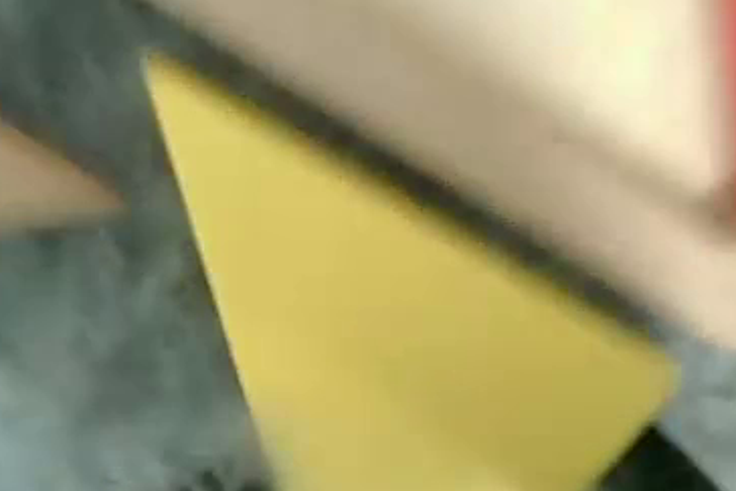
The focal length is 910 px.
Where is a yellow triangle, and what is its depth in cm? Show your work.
Position in the image: (441, 399)
Edges: (251, 407), (579, 303)
Apparent span = sqrt((579 - 251)**2 + (407 - 303)**2) = 344 px
True span ~ 4.1 cm
Distance = focal length * true span / apparent span = 910 * 4.1 / 344 = 10.8 cm
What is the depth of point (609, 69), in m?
0.102
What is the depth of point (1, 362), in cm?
11.5
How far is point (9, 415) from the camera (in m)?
0.118
